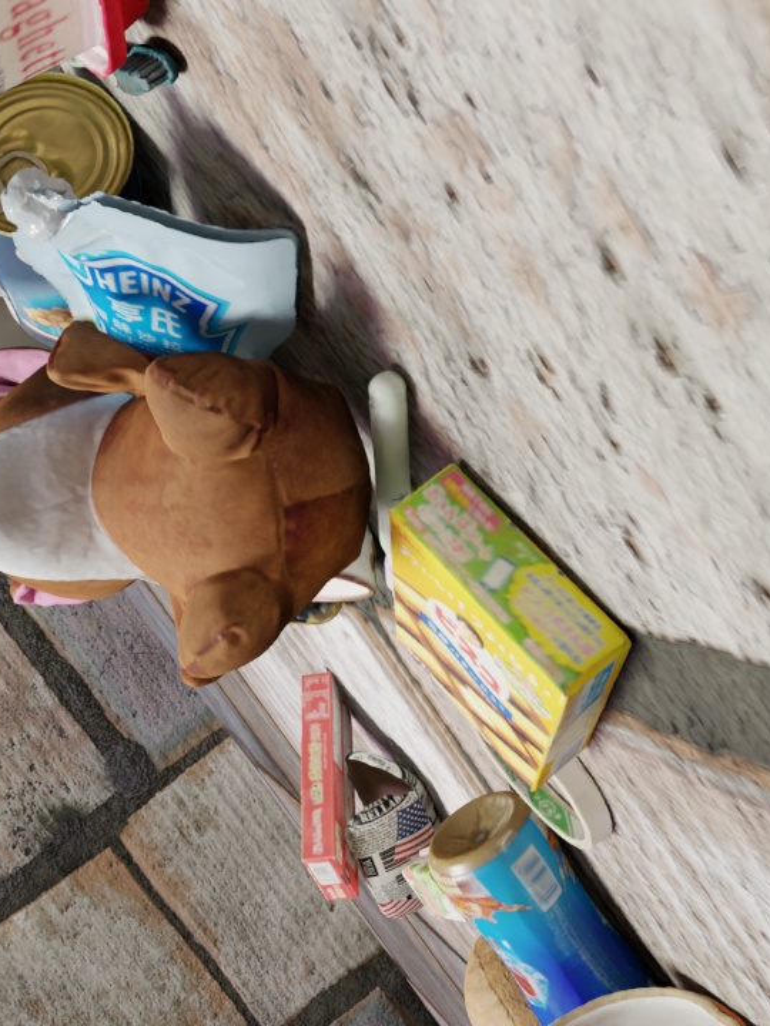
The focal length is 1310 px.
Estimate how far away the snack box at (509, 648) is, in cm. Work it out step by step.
Opposite edges: (389, 514), (598, 722)
Physical span ≈ 11.0 cm
Apparent span = √((598 − 389)² + (722 − 514)²) = 295 px
Distance = focal length × physical span ÷ apparent span = 1310 × 11.0 ÷ 295 = 48.8 cm
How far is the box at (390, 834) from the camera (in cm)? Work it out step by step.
Opposite edges: (389, 760), (389, 917)
Physical span ≈ 11.7 cm
Apparent span = 917 − 760 = 157 px
Distance = focal length × physical span ÷ apparent span = 1310 × 11.7 ÷ 157 = 97.6 cm
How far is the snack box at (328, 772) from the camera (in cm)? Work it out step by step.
Opposite edges: (319, 672), (332, 900)
Physical span ≈ 17.0 cm
Apparent span = √((332 − 319)² + (900 − 672)²) = 228 px
Distance = focal length × physical span ÷ apparent span = 1310 × 17.0 ÷ 228 = 97.7 cm
